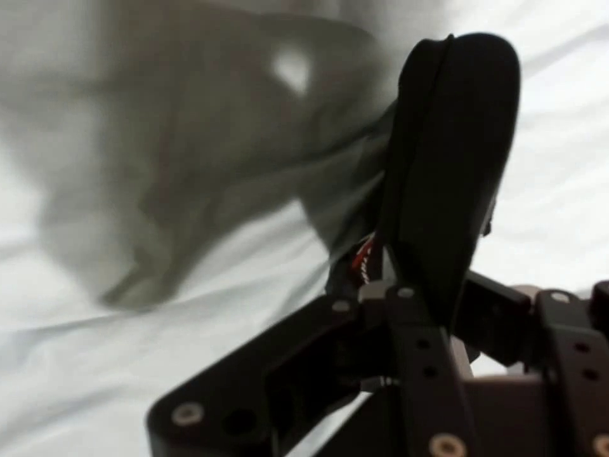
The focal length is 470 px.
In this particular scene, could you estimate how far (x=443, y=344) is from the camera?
9.6 cm

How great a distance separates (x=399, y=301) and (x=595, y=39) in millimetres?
310

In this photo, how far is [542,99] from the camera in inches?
12.58

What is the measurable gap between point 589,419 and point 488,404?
1.9 cm

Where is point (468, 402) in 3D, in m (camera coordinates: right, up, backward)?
(0.029, -0.030, -0.080)

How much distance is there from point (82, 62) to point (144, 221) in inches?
3.54

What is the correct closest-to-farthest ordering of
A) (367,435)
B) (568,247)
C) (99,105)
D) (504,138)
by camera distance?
(367,435)
(504,138)
(99,105)
(568,247)

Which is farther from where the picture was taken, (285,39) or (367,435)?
(285,39)

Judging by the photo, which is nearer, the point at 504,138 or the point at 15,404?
the point at 504,138

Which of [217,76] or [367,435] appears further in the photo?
[217,76]

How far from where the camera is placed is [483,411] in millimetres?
85

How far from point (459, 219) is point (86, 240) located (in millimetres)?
219

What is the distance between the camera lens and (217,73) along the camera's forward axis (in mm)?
270

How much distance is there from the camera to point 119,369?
0.288 meters

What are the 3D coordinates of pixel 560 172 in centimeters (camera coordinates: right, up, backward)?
(19.0, 4.2, -33.4)

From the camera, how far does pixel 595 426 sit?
7.1 centimetres

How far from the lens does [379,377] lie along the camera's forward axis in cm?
13.0

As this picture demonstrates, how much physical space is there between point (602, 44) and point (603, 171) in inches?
3.61

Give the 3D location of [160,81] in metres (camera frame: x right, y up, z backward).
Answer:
(-0.080, 0.082, -0.264)

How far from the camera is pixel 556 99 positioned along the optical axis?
1.054ft

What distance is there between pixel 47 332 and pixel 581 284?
37.4cm

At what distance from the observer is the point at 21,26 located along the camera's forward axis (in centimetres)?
24.6

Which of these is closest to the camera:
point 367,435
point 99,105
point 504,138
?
point 367,435
